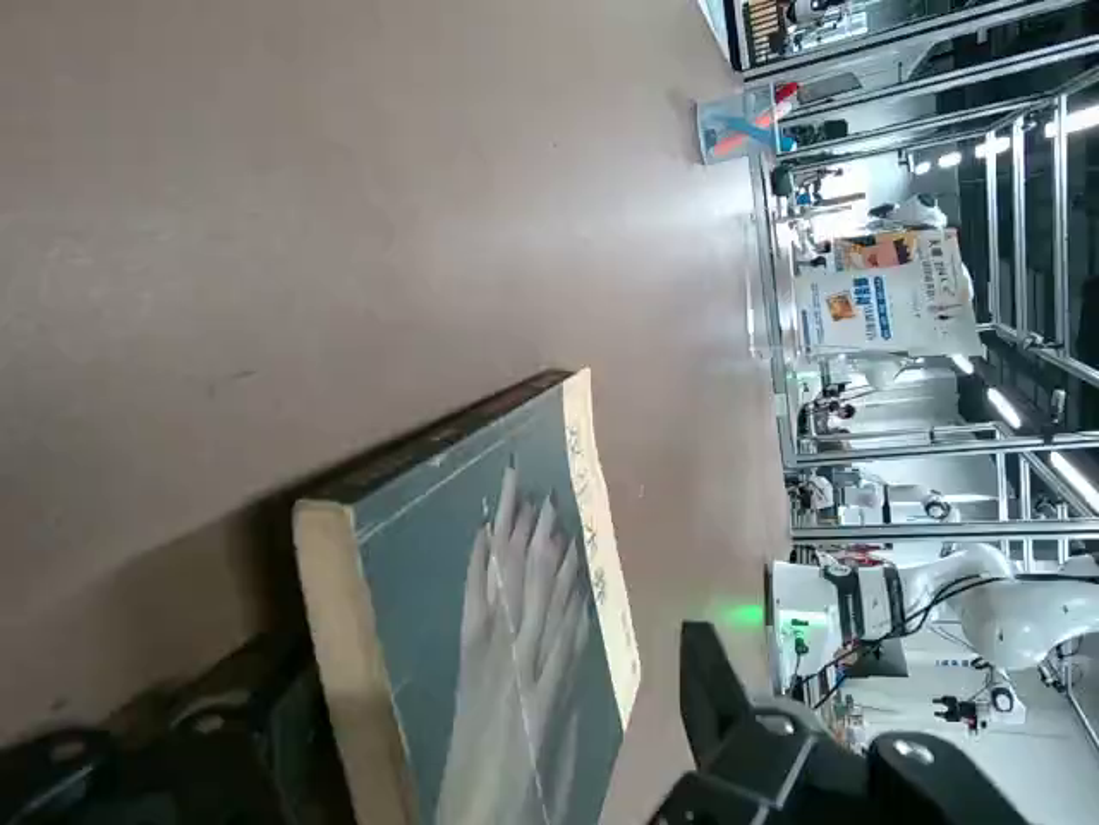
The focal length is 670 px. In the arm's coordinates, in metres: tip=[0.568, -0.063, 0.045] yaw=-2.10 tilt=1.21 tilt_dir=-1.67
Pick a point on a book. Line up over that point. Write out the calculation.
Book: at (464, 585)
Where the gripper would land: (465, 637)
Offset right in the picture ~ 0.000 m
Offset up in the picture ~ 0.013 m
Picture right, in the arm's axes = (cos(yaw), sin(yaw)) = (cos(-2.10), sin(-2.10)) = (-0.505, -0.863)
Picture up, in the arm's axes = (-sin(yaw), cos(yaw)) = (0.863, -0.505)
Move = offset right * picture right + offset up * picture up = 0.000 * (-0.505, -0.863) + 0.013 * (0.863, -0.505) = (0.011, -0.007) m
Target = tip + move = (0.568, -0.063) + (0.011, -0.007) = (0.579, -0.070) m
Length of the move = sqrt(0.011**2 + (-0.007)**2) = 0.013 m
Already lined up (within 0.02 m)? 0.013 < 0.02, so yes
